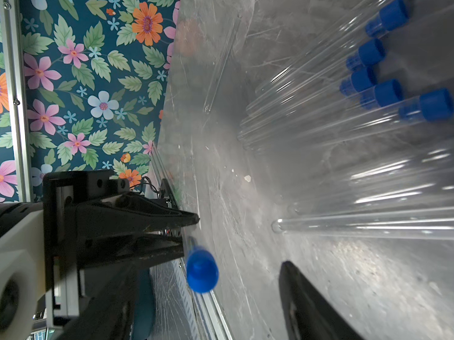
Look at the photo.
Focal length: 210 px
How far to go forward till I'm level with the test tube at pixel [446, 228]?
2.3 centimetres
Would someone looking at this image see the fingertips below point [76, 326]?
no
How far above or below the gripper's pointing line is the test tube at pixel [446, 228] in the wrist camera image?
up by 0.3 centimetres
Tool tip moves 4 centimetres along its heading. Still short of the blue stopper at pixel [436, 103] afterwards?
yes
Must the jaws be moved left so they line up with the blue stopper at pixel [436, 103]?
no
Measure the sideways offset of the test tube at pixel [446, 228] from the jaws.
right by 13.4 centimetres
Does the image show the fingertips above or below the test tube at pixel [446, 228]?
below
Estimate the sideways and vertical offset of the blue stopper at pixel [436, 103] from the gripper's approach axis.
right by 12.8 centimetres, up by 6.2 centimetres
